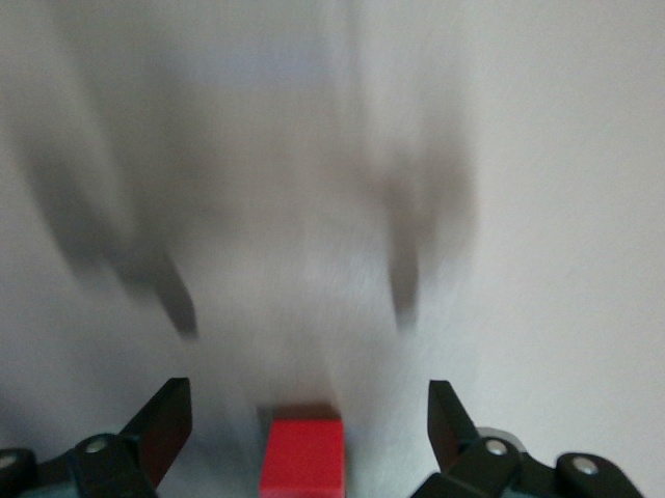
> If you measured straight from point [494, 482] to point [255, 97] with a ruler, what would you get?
Roughly 12.1 centimeters.
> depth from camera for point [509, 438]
I'd estimate 19.4 centimeters.
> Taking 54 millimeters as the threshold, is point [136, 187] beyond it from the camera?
Yes
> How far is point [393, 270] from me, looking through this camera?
The depth is 15.1 centimeters.
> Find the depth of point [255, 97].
Point [255, 97] sits about 12.3 centimeters away.
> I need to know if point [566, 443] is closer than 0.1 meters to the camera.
No
